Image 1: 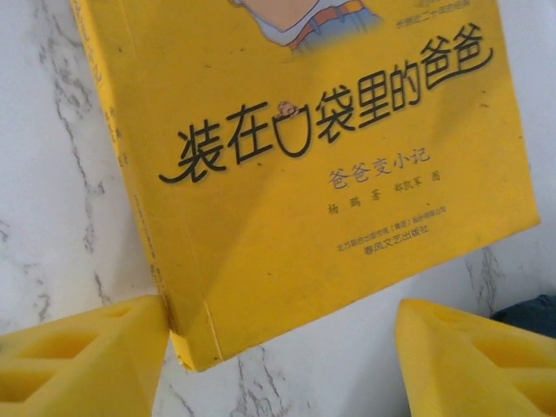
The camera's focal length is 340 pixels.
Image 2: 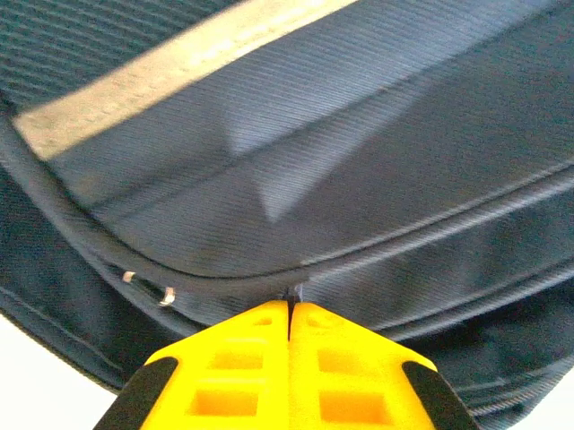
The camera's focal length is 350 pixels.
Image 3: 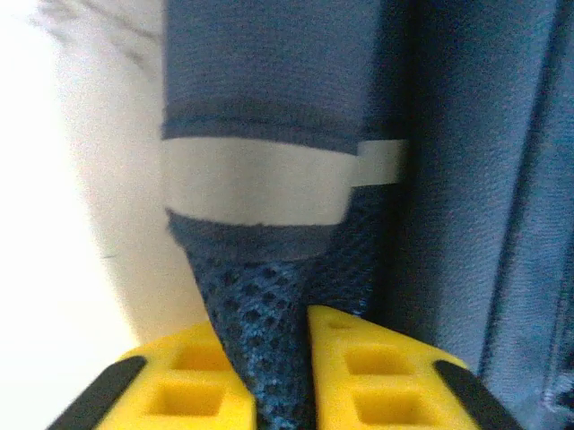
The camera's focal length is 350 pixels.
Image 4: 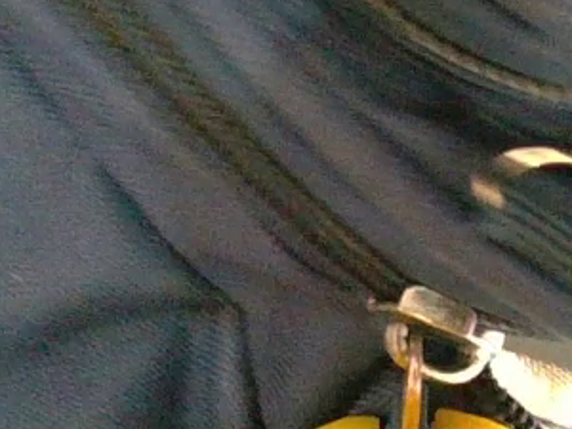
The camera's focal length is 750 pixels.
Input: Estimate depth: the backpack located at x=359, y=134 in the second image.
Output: 9.1 cm
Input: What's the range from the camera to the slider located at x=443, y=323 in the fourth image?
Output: 8.3 cm
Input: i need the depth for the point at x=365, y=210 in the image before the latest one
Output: 8.1 cm
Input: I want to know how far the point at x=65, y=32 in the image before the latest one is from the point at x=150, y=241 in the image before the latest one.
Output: 4.0 cm
